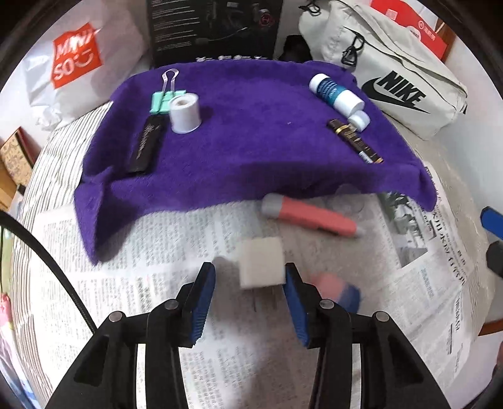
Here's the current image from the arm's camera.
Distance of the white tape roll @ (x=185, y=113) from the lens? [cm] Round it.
15 centimetres

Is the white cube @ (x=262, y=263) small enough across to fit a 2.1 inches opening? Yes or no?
Yes

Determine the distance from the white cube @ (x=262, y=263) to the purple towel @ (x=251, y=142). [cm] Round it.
12 centimetres

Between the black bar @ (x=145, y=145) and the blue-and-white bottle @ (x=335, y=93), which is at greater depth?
The blue-and-white bottle

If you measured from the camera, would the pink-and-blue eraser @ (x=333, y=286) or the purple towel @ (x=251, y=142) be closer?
The pink-and-blue eraser

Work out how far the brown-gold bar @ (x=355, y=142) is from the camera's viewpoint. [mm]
177 millimetres

